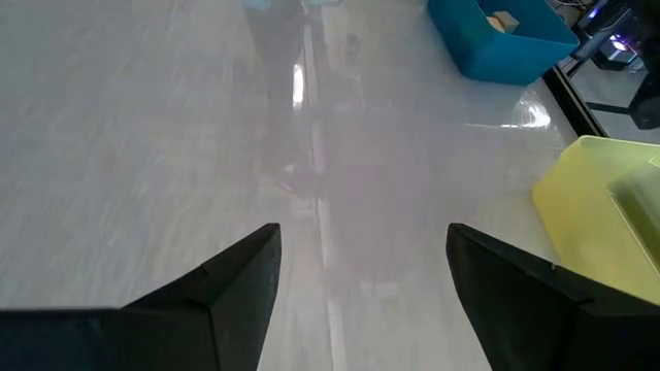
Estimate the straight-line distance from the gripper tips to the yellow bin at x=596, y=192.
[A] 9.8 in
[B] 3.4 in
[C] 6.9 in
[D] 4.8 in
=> [A] 9.8 in
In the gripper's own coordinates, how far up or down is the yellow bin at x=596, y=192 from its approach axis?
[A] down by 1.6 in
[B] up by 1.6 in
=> [A] down by 1.6 in
